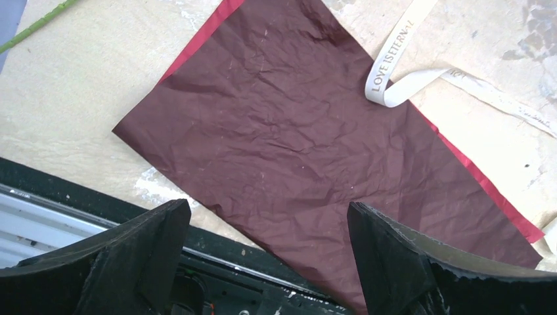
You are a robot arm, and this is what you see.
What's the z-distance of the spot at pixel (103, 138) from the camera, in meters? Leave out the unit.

0.318

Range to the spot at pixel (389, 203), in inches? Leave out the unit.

15.0

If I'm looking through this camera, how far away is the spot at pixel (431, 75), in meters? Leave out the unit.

0.350

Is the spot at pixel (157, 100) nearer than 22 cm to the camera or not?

No.

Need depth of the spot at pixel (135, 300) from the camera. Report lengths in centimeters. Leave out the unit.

9.2

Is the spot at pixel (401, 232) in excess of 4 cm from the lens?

Yes.

